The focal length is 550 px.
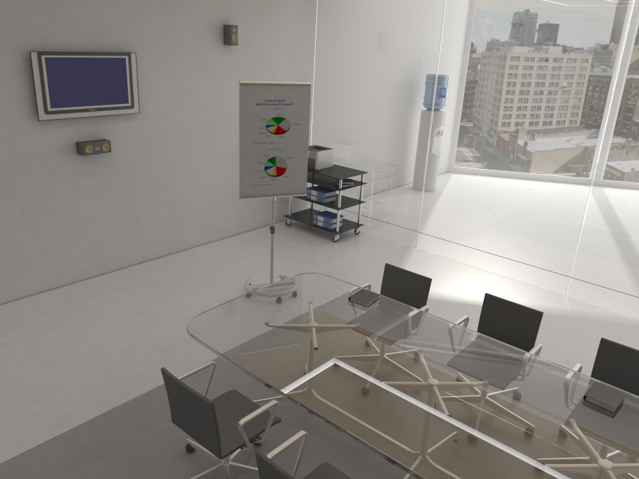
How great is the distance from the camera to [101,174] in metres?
5.57

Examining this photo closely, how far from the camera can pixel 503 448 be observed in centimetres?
261

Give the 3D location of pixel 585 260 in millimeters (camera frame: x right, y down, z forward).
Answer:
(2745, 216, 5720)

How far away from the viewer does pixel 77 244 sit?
219 inches

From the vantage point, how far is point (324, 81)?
292 inches

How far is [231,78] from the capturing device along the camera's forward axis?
21.3 feet

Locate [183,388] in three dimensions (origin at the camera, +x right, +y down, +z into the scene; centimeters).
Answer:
(-70, 76, 283)

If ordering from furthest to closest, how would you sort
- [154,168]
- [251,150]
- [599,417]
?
1. [154,168]
2. [251,150]
3. [599,417]

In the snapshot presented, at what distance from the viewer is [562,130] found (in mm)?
5568

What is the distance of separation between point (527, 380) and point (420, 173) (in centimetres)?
396

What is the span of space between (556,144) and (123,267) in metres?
4.76

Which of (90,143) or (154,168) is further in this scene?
(154,168)

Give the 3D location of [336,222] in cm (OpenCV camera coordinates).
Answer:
(22, -22, 723)

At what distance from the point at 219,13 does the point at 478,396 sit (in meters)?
5.00

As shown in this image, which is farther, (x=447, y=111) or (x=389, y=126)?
(x=389, y=126)

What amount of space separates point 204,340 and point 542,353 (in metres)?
3.03

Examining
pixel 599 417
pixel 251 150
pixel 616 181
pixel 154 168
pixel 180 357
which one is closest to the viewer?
pixel 599 417

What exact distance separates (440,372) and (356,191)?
4545 millimetres

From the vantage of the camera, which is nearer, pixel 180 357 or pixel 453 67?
pixel 180 357

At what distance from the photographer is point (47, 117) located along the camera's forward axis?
16.3 feet

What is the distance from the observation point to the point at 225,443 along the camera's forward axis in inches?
117

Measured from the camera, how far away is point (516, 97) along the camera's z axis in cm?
580

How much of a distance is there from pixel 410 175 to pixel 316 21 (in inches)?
95.3
